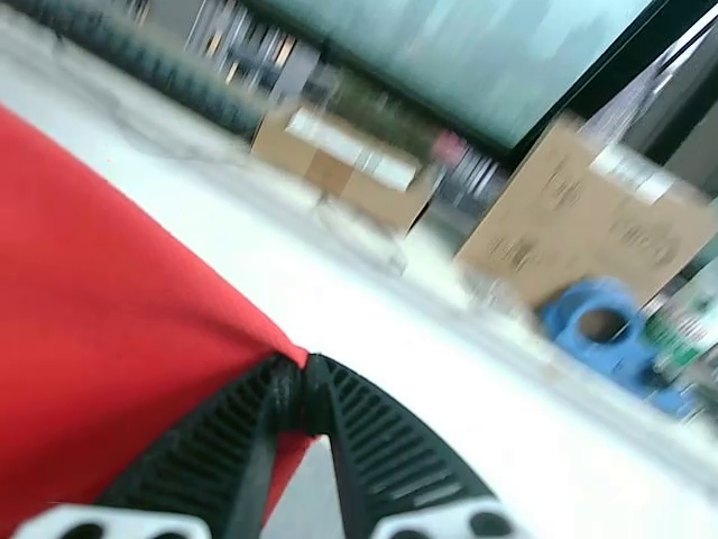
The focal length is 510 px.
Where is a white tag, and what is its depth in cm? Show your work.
Pixel: (644, 179)
Endpoints: (600, 152), (665, 192)
Size in pixels = √((665 − 600)² + (192 − 152)²) = 76 px
Physical size ≈ 7.8 cm
Depth = focal length × physical size / size in pixels = 510 × 7.8 / 76 = 52.3 cm
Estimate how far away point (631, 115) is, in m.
0.616
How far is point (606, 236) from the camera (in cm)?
54.8
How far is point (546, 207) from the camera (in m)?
0.550
